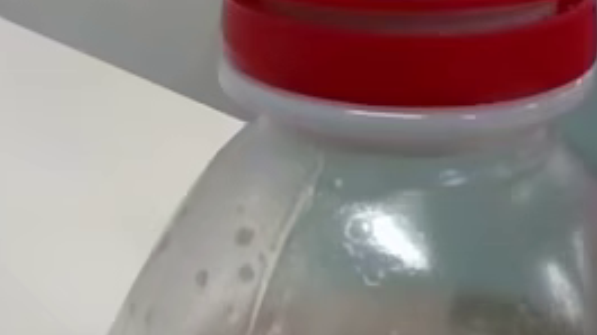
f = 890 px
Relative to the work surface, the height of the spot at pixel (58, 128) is 0.0cm.
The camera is 22.8cm above the work surface.
